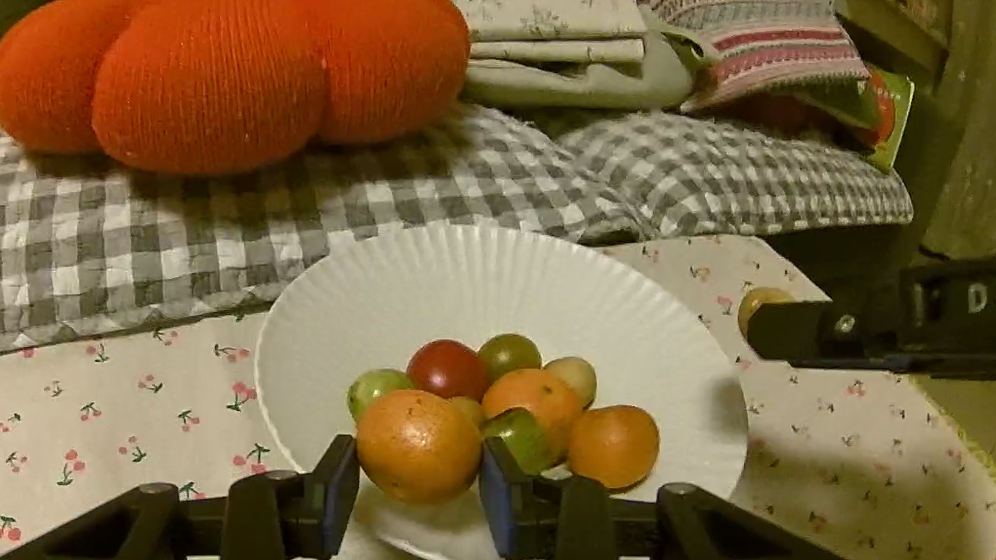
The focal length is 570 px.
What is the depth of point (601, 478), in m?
0.199
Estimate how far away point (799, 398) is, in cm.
28.4
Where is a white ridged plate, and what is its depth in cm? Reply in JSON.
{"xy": [360, 309], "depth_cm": 27.6}
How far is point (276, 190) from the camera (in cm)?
32.5
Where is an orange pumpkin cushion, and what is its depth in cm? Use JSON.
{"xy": [224, 74], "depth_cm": 25.8}
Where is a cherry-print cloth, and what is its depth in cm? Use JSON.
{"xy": [878, 501], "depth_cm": 22.2}
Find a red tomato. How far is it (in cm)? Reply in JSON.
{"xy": [446, 369], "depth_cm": 23.8}
